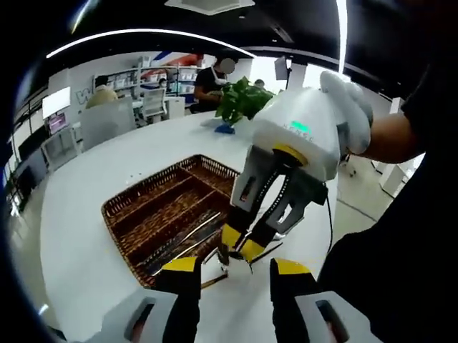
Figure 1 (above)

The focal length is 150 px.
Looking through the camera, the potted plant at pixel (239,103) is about 0.7 m away.
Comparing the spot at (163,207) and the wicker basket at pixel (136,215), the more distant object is the spot at (163,207).
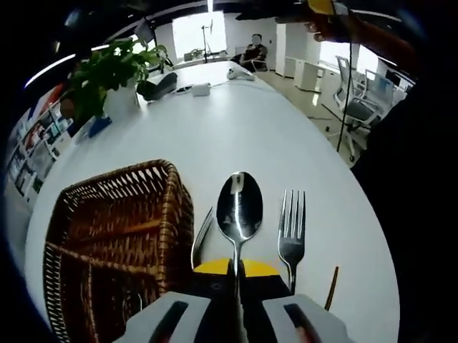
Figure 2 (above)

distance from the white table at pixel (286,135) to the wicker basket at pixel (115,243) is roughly 0.3 m
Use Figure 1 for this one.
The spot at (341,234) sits 1.3 m from the camera.
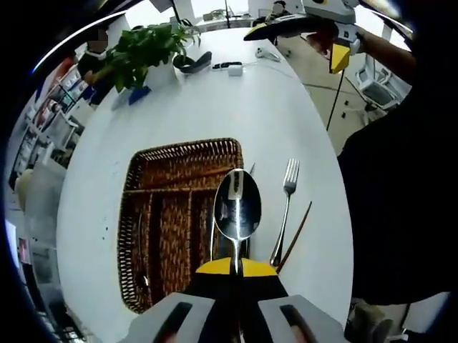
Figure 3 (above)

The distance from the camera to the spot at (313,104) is 0.4 m.
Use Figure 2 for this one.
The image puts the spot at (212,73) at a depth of 0.6 m.
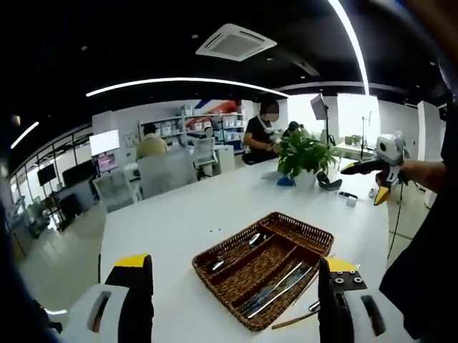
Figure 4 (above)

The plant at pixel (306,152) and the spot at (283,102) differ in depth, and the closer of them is the plant at pixel (306,152).
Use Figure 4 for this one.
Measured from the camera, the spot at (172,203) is 0.8 m away.
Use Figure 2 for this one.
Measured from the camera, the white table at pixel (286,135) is 0.2 m away.
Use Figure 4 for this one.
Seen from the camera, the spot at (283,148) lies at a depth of 0.8 m.
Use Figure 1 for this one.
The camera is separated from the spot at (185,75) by 3.7 m.
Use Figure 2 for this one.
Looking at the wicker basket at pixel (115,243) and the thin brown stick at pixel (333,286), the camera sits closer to the thin brown stick.
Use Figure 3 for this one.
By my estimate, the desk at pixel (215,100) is 0.4 m from the camera.
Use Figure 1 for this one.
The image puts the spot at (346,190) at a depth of 1.9 m.
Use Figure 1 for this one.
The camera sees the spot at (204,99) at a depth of 1.3 m.
